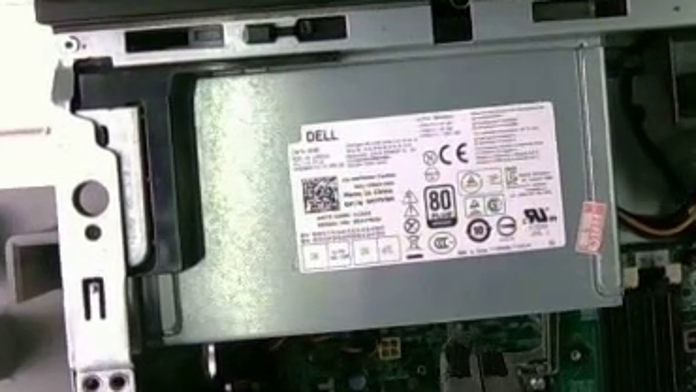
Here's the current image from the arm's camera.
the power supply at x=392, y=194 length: 11.8 centimetres.
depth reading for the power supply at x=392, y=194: 21.5 centimetres.
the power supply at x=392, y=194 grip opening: 7.7 centimetres.
